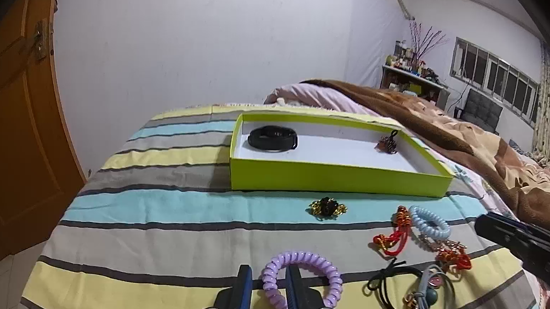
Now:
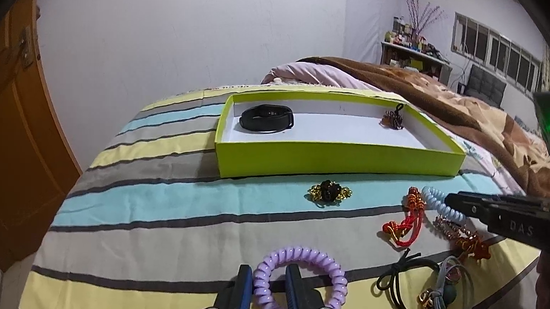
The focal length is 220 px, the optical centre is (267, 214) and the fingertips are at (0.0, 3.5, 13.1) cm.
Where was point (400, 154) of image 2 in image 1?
[392, 176]
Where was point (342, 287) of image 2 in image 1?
[338, 285]
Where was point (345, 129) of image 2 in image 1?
[343, 151]
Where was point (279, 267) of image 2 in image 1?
[284, 267]
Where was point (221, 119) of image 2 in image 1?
[233, 136]
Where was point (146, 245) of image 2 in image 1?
[162, 244]
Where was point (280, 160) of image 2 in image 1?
[286, 177]
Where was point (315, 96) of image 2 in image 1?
[317, 120]
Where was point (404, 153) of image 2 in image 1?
[396, 175]
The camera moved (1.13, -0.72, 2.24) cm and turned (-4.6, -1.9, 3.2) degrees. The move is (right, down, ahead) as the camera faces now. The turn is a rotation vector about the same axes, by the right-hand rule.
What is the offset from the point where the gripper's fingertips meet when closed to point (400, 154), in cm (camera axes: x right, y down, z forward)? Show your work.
Same point in image 1: (392, 176)
Lens distortion: too large to triangulate
Estimated depth ≈ 17.1 cm
Right of the camera ≈ 12.3 cm
Down from the camera ≈ -5.6 cm
Offset = (right, down, depth) - fingertips = (12.3, -5.6, 17.1) - (0.0, 3.5, 13.1) = (12.3, -9.1, 4.0) cm
Between the fingers? no
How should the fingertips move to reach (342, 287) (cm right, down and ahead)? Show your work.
Same point in image 1: (338, 285)
Lens distortion: small
With the camera's turn undone = (338, 285) rotated by (4.6, 1.9, -3.2) degrees = (348, 262)
Parallax in y = 262 - 287 = -25 px
Pixels from centre = 262 - 214 = 48 px
Depth = (focal length · move down - pixels from centre · move ahead) / parallax = (220 · (-0.72) - 48 · 2.24) / (-25) = (-158.4 - 107.52) / (-25) = -265.92 / (-25) = 10.6 cm
Right of the camera ≈ 3.9 cm
Down from the camera ≈ 3.8 cm
Offset = (right, down, depth) - fingertips = (3.9, 3.8, 10.6) - (0.0, 3.5, 13.1) = (3.9, 0.3, -2.5) cm
Between the fingers? maybe
